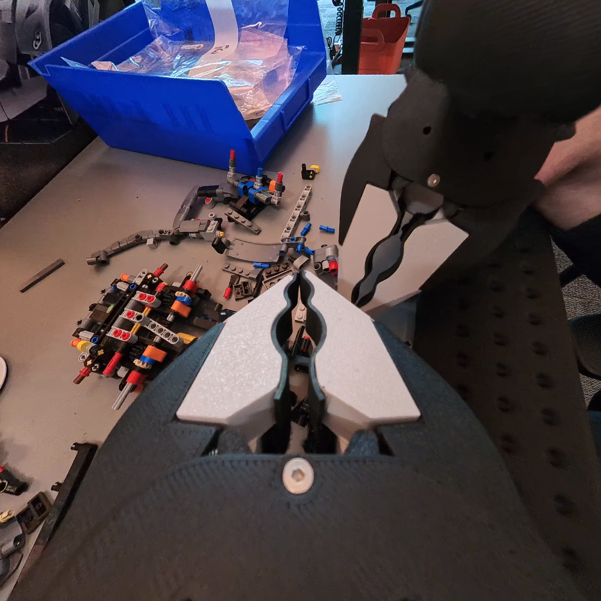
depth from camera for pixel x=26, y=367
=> 223 millimetres
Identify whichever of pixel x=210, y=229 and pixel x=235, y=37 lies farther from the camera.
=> pixel x=235, y=37
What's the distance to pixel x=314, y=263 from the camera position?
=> 231 millimetres
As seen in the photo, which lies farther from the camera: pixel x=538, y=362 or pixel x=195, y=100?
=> pixel x=195, y=100
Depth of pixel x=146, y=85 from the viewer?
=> 254 millimetres
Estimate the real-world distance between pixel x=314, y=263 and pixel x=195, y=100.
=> 199 millimetres
